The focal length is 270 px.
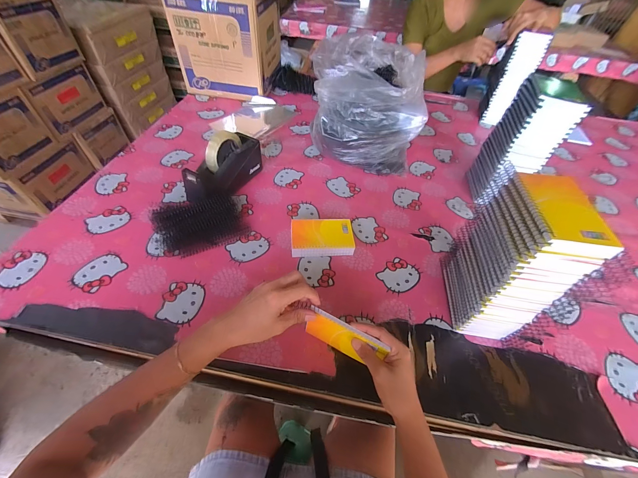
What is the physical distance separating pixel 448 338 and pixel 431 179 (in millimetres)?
473

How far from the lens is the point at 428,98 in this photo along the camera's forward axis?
3.828 ft

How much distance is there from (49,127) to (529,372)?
2.337m

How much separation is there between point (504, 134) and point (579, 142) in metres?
0.624

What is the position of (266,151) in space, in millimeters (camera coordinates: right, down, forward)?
(-158, -262, 813)

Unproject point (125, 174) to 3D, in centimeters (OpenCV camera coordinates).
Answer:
(-50.6, -16.8, 71.0)

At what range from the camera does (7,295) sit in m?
0.475

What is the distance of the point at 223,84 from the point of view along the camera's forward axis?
3.267ft

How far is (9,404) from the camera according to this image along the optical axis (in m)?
1.131

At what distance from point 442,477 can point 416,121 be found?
689 millimetres

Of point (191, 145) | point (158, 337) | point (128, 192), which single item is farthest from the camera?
point (191, 145)

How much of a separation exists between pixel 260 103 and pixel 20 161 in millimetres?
1412

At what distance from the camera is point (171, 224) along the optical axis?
1.819ft

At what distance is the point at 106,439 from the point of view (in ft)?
0.985

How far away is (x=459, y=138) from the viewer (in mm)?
975

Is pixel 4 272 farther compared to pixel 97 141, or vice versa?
pixel 97 141

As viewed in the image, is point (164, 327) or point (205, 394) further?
point (205, 394)

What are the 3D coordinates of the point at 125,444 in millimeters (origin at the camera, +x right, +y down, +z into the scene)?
(-227, 241, 319)

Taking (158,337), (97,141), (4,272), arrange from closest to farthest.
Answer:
(158,337)
(4,272)
(97,141)

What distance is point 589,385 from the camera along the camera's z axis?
0.453 m

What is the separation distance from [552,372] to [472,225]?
11.04 inches

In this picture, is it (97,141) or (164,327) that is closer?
(164,327)

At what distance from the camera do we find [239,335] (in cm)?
36.3
